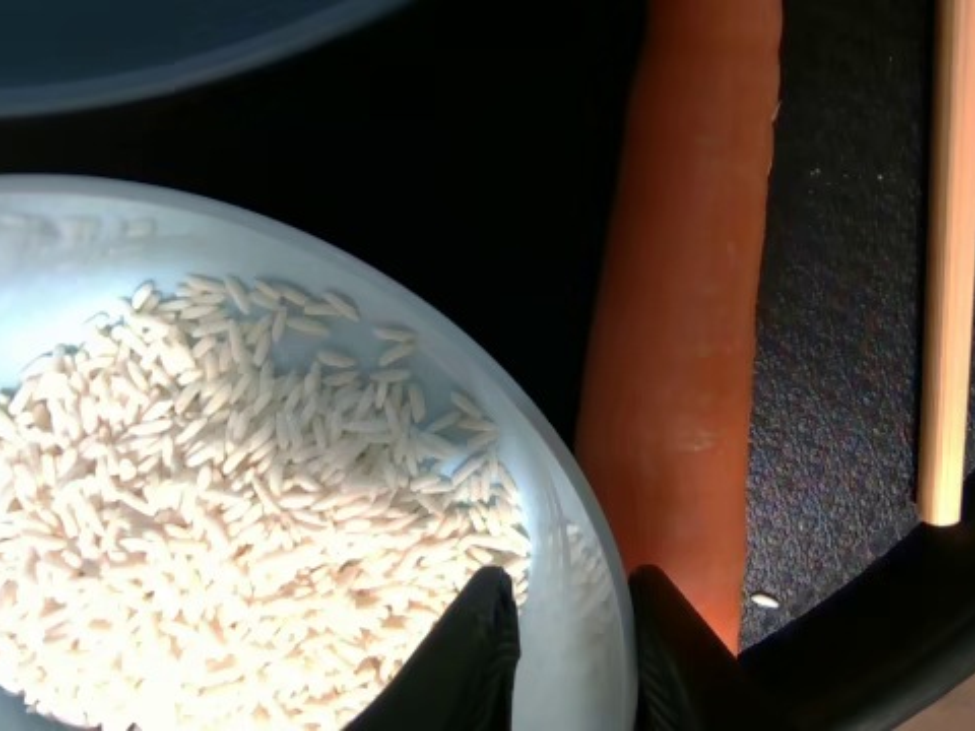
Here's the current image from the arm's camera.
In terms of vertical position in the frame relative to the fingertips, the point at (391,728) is further down.
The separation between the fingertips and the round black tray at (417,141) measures 2.9 inches.
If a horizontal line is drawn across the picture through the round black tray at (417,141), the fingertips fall below it.
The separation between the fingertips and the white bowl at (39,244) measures 3.6 inches.
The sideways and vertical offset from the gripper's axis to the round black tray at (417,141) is 0.9 inches left and 2.3 inches up.
